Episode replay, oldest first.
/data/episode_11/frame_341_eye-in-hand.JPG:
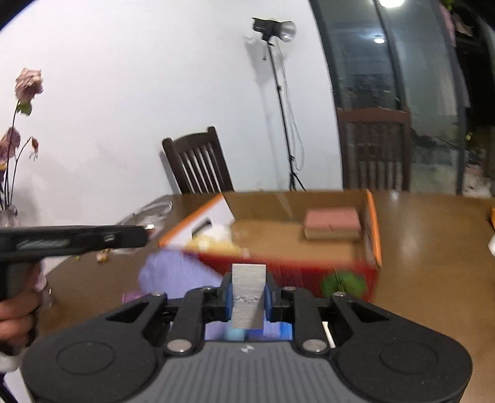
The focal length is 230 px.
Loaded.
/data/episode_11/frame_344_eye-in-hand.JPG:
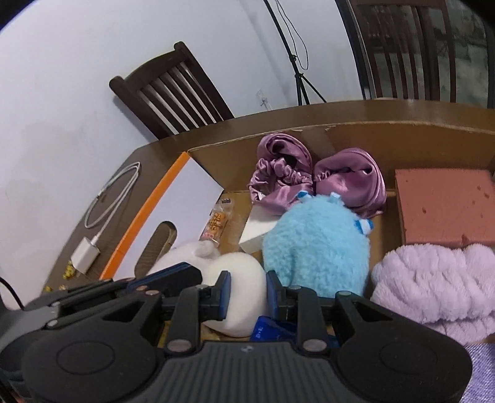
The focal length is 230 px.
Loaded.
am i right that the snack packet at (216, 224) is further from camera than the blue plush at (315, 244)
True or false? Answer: True
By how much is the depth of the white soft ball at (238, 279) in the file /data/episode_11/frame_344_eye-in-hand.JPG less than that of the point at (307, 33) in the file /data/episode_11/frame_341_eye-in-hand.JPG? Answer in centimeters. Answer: 119.0
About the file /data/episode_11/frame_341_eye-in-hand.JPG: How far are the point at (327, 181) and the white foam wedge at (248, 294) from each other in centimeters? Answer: 192.7
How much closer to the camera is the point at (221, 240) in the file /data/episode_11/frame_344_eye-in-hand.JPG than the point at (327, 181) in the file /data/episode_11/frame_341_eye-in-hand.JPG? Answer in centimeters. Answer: 165.0
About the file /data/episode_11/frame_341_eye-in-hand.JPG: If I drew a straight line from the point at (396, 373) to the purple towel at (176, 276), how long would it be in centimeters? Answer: 25.4
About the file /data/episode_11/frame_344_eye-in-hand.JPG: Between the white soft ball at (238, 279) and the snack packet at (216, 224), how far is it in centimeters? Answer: 11.0
